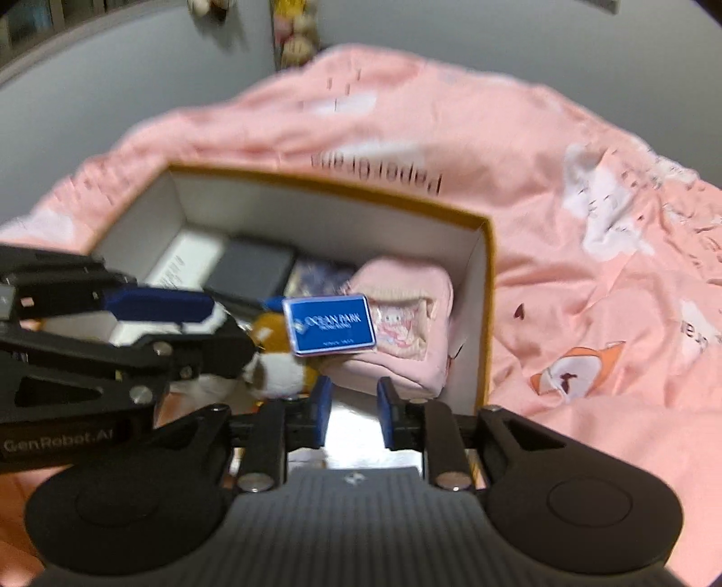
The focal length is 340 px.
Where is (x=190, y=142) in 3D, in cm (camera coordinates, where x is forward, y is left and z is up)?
(42.1, 25.1, 24.5)

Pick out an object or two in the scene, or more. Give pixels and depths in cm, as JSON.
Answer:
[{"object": "glossy blue card", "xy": [332, 324], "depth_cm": 22.5}, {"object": "soft pink pouch", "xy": [402, 325], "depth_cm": 24.8}]

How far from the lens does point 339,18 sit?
1375mm

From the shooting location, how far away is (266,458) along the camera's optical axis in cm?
6.8

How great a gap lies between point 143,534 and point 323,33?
2167mm

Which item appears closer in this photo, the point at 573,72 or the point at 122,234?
the point at 122,234

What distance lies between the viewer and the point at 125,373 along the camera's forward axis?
8.5 centimetres

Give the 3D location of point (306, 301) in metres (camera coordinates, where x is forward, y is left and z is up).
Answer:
(0.223, 0.034, 0.003)

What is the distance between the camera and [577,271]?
0.988 ft

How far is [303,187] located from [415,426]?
219 mm

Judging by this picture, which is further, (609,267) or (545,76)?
(545,76)

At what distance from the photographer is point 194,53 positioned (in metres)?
1.10

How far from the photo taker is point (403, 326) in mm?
247

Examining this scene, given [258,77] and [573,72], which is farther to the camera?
[258,77]

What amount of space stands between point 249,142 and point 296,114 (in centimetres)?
9.9

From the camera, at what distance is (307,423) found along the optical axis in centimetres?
9.2

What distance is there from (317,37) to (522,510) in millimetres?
2132

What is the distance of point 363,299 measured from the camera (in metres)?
0.24
